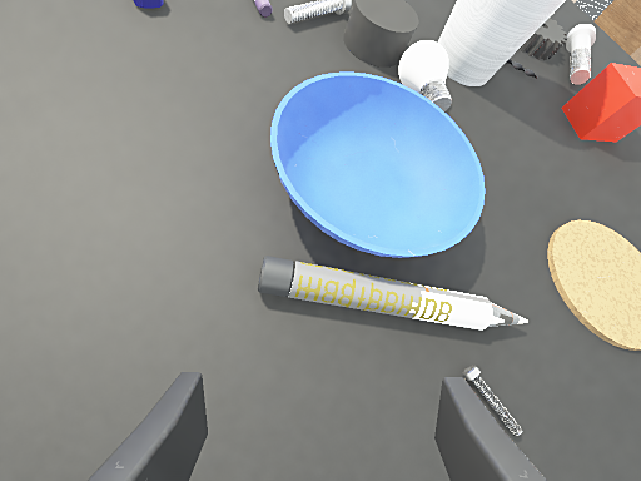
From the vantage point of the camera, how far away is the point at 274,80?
22.9 cm

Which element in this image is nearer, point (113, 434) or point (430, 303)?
point (113, 434)

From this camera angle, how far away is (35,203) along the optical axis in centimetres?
15.4

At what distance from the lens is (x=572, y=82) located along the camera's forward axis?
32.1 cm

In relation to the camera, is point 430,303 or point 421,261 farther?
point 421,261

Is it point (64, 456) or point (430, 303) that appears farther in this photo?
point (430, 303)

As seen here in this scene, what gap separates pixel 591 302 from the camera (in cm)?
20.7

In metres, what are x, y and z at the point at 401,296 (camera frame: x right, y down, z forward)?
(0.038, 0.026, 0.161)

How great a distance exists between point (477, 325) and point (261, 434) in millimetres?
113

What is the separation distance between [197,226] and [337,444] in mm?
117

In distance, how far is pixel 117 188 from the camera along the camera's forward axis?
167 mm

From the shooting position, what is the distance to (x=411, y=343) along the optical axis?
170mm

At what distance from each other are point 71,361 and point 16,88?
0.147 metres

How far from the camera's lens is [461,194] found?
0.195 metres

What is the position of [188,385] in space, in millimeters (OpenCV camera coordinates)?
(-33, 36, 85)

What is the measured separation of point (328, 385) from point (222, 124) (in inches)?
6.04

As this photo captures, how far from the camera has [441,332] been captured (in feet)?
0.582
